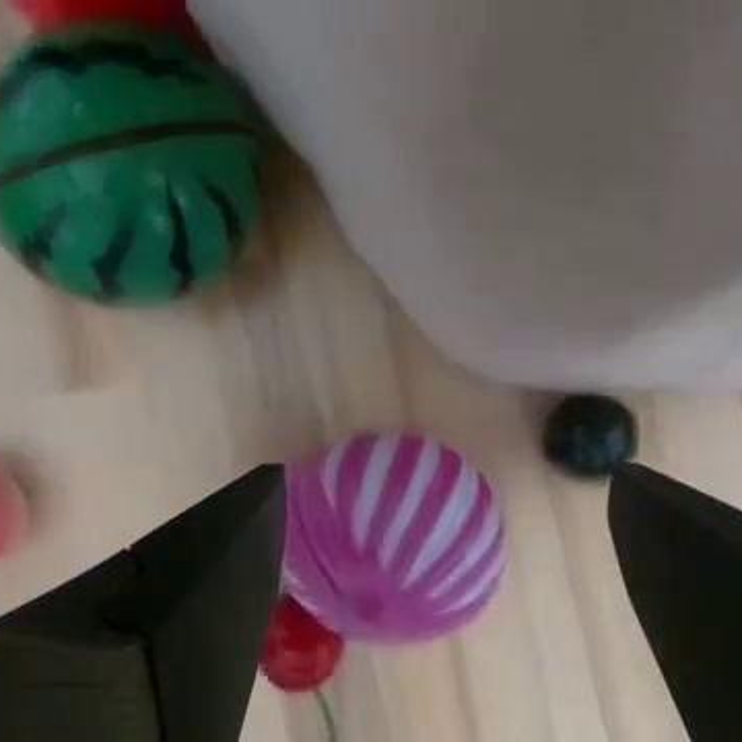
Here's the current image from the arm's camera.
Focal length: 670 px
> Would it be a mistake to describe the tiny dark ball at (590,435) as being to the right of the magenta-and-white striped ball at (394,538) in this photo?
no
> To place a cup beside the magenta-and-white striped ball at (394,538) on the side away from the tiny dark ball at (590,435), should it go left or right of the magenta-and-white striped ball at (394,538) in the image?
left
